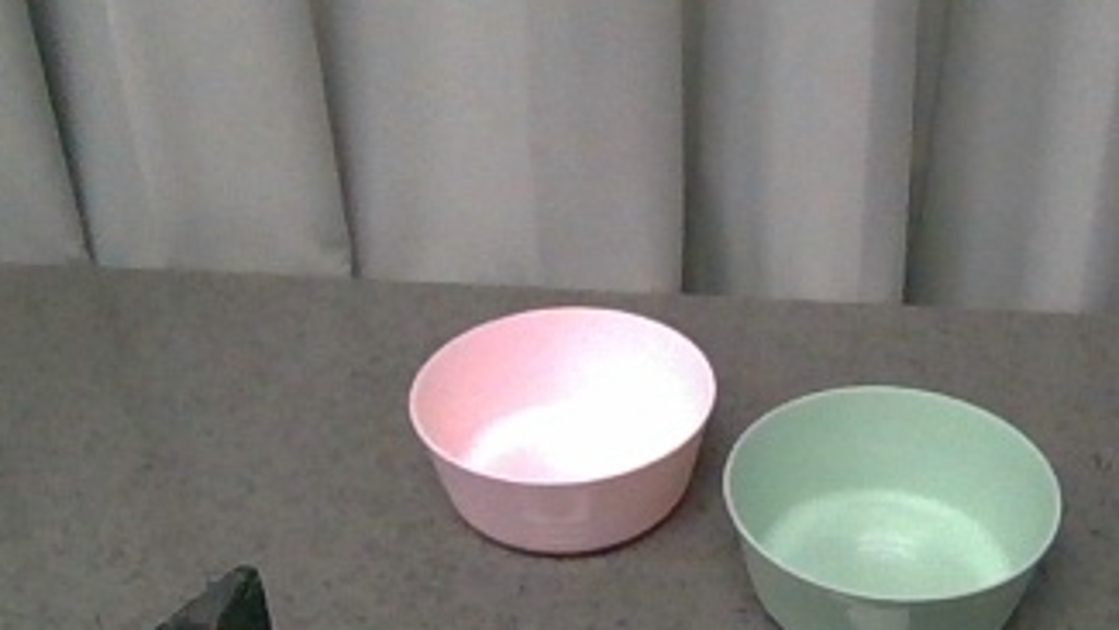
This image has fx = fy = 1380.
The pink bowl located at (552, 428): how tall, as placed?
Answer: ~47 millimetres
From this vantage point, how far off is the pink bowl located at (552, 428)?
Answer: ~590 millimetres
